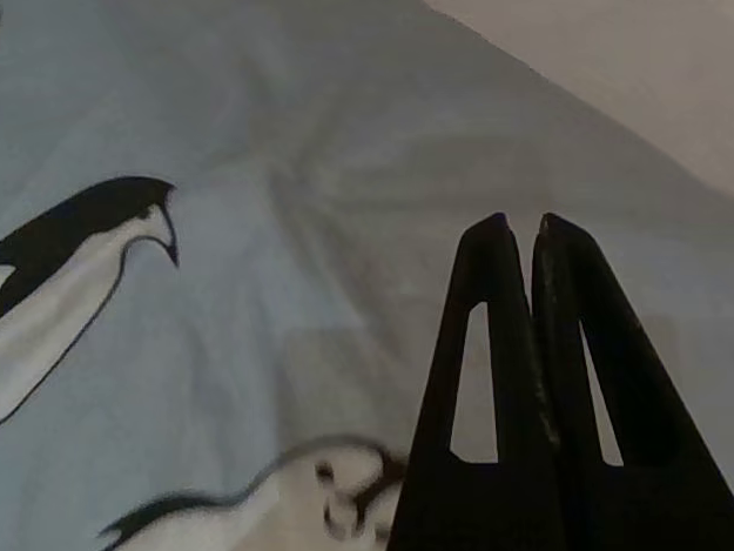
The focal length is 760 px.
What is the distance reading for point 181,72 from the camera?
0.878ft

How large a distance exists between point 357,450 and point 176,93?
133mm

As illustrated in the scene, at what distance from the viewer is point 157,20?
0.284 meters

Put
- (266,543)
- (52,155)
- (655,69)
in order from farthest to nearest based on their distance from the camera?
(655,69), (52,155), (266,543)

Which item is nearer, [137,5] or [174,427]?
[174,427]

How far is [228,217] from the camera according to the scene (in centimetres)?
23.0

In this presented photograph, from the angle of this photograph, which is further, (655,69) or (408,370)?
(655,69)

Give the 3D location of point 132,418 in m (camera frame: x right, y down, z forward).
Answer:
(-0.065, 0.040, 0.225)

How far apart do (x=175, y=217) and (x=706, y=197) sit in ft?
1.037

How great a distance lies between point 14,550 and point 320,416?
97 millimetres

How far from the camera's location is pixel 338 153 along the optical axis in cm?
24.8

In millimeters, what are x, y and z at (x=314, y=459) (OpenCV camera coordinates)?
(-14, 50, 211)

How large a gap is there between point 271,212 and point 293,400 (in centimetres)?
5.5

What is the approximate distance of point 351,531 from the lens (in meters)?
0.206

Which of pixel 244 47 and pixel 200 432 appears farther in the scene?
pixel 244 47

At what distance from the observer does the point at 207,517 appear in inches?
8.33

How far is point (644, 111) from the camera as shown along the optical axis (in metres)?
0.457

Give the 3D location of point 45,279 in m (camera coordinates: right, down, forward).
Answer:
(-0.095, 0.001, 0.243)

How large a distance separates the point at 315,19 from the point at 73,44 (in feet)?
0.276

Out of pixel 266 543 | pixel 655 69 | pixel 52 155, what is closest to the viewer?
pixel 266 543

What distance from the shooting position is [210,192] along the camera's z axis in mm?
235

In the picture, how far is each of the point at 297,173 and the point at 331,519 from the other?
10.3cm

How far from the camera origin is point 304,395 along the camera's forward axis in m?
0.215
